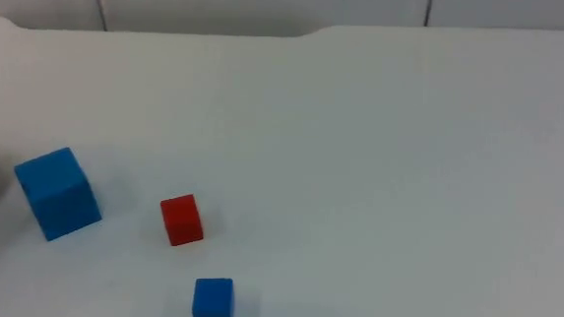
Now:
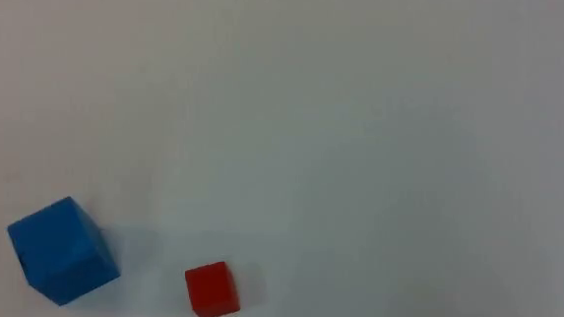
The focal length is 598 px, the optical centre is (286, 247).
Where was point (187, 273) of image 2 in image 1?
[162, 203]
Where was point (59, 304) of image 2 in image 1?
[49, 239]
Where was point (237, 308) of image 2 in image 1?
[201, 237]
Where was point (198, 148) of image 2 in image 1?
[170, 138]
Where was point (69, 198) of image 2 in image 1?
[67, 148]
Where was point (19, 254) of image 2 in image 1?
[23, 184]
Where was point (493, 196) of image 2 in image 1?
[402, 163]
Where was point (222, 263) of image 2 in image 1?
[191, 196]
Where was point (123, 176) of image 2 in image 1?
[107, 156]
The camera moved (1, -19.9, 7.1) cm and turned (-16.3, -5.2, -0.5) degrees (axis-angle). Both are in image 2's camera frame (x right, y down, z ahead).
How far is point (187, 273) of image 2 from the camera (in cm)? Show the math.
In image 1: (162, 203)
Lens distortion: small
Corrected for the turn = (162, 203) rotated by (16.3, 5.2, 0.5) degrees = (213, 24)
Shift in y = 24 - 273 = -249 px
Pixels from centre = 24 - 247 = -223 px
Depth = (focal length · move down - pixels from centre · move ahead) / shift = (598 · (-19.9) - (-223) · 7.1) / (-249) = (-11900.2 - (-1583.3)) / (-249) = -10316.9 / (-249) = 41.4 cm
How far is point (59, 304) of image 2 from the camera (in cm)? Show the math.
In image 1: (49, 239)
Lens distortion: small
Corrected for the turn = (49, 239) rotated by (16.3, 5.2, 0.5) degrees = (102, 64)
Shift in y = 64 - 304 = -240 px
Pixels from centre = 64 - 247 = -183 px
Depth = (focal length · move down - pixels from centre · move ahead) / shift = (598 · (-19.9) - (-183) · 7.1) / (-240) = (-11900.2 - (-1299.3)) / (-240) = -10600.9 / (-240) = 44.2 cm
